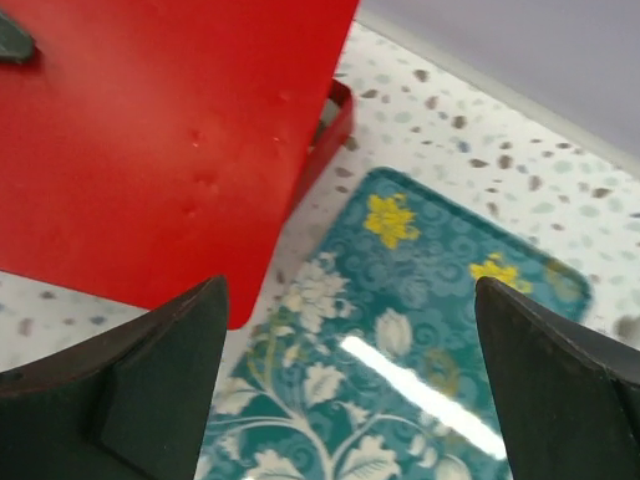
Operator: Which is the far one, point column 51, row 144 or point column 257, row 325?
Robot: point column 257, row 325
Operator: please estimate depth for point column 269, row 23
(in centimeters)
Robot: 29.9
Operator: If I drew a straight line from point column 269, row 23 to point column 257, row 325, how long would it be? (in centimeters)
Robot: 30.2
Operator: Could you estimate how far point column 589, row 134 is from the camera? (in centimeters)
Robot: 54.6
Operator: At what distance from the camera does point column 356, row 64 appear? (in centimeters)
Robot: 60.0
